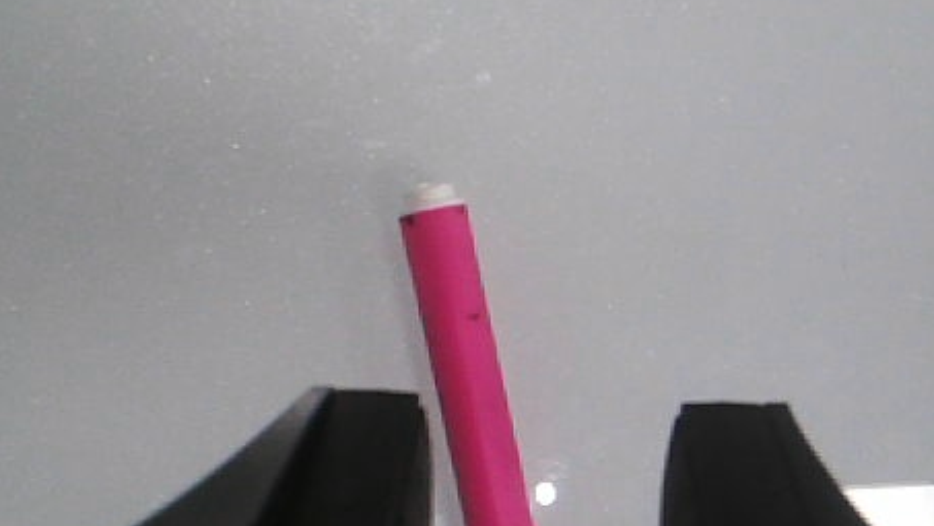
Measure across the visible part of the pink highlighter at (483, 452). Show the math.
Actual span ≈ 1.5 cm
Endpoints: (452, 459), (517, 446)
Apparent span = √((517 − 452)² + (459 − 446)²) = 66 px
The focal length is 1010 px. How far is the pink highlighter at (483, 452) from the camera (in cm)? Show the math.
Depth = focal length × actual span / apparent span = 1010 × 1.5 / 66 = 23.0 cm
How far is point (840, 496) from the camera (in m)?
0.096
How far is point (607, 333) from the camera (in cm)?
24.5
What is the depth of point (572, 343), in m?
0.244
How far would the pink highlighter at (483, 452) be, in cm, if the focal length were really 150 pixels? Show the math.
Depth = focal length × actual span / apparent span = 150 × 1.5 / 66 = 3.4 cm
